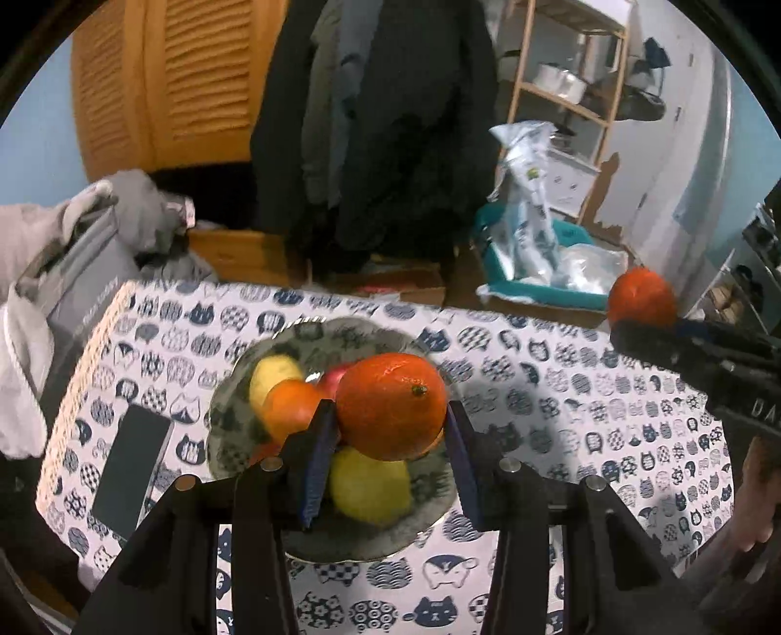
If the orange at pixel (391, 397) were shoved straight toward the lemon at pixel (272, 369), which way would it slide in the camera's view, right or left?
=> Left
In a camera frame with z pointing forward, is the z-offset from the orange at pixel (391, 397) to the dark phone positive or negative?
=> Positive
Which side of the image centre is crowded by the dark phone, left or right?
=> Left
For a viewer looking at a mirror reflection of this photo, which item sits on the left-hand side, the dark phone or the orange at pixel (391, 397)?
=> The orange
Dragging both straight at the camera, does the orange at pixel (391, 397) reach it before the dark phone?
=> Yes
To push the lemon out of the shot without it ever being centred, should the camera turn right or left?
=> Right
